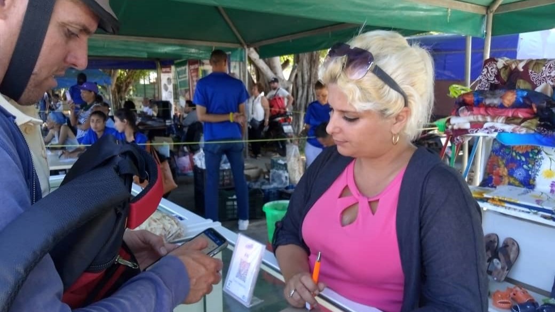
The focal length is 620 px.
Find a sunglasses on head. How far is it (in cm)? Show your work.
Pixel: (361, 65)
Endpoints: (331, 48), (406, 95)
Apparent span = √((406 - 331)² + (95 - 48)²) = 89 px
True span ≈ 16.5 cm
Distance from the camera = focal length × true span / apparent span = 620 × 16.5 / 89 = 114.9 cm
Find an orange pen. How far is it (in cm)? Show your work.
Pixel: (315, 275)
Endpoints: (308, 309), (319, 252)
Apparent span = √((319 - 308)² + (309 - 252)²) = 58 px
True span ≈ 11.1 cm
Distance from the camera = focal length × true span / apparent span = 620 × 11.1 / 58 = 118.7 cm
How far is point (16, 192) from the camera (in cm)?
82.1
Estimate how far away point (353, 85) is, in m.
1.15
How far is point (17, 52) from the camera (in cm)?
87.4
